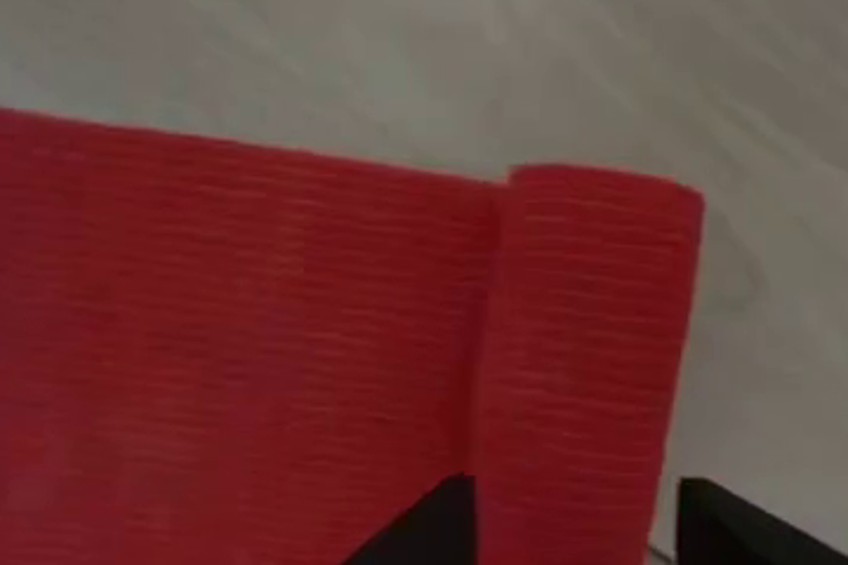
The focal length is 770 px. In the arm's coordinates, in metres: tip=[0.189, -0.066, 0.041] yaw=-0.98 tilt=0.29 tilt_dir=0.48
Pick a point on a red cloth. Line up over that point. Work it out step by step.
Red cloth: at (142, 349)
Spot straight below the gripper: (566, 474)
Error right in the image: about -0.083 m
Error up in the image: about 0.020 m
Image right, in the arm's axes = (cos(yaw), sin(yaw)) = (cos(-0.98), sin(-0.98)) = (0.557, -0.830)
Image up, in the arm's axes = (-sin(yaw), cos(yaw)) = (0.830, 0.557)
Move = error right * image right + error up * image up = -0.083 * (0.557, -0.830) + 0.020 * (0.830, 0.557) = (-0.030, 0.080) m
New position = tip + move = (0.189, -0.066) + (-0.030, 0.080) = (0.159, 0.014) m
Distance to move = sqrt((-0.030)^2 + 0.080^2) = 0.085 m
Lined up before the move (within 0.02 m)? 0.085 >= 0.02, so no
